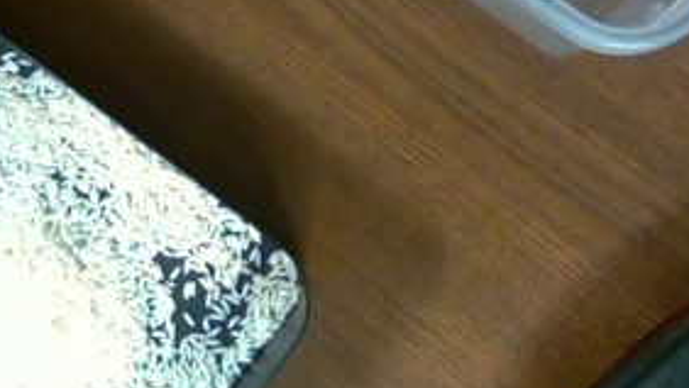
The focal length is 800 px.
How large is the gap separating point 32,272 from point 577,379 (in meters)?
0.209

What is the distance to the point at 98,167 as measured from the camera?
30.1 cm

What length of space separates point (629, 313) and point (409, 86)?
0.356 ft

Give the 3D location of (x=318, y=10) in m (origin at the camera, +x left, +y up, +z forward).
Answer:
(0.011, 0.067, 0.297)

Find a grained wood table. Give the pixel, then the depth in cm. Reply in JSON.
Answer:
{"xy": [404, 189], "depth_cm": 29.6}

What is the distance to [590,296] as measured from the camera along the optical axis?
0.952ft

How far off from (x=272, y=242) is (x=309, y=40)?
0.250 feet

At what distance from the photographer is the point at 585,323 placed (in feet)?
0.954

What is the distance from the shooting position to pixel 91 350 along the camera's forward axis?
1.000 feet

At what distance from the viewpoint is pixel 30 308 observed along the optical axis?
12.08 inches

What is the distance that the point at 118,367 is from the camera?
30.4 cm

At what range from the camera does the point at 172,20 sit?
0.302 metres

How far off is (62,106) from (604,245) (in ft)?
0.677

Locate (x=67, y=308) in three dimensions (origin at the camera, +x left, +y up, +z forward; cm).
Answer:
(11.1, -4.6, 30.5)

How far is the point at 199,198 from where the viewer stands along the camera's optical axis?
11.73 inches
